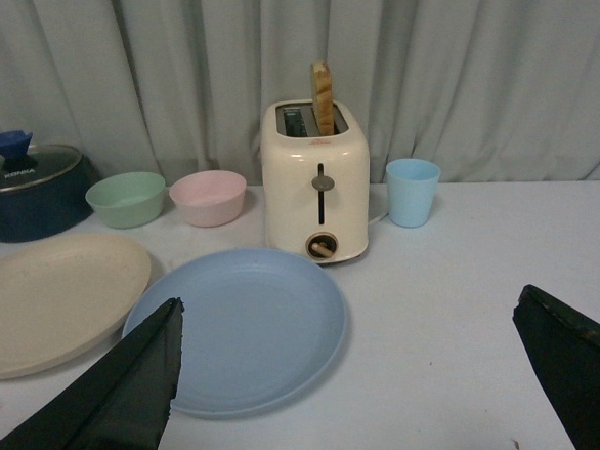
- What horizontal-and-vertical displacement aligns the gripper with the blue plate @ 265,314?
- 4.7 cm left and 26.1 cm down, roughly.
- Along the gripper's pointing direction, how far is the fingertip plane from the blue plate @ 265,314?
- 26.1 cm more.
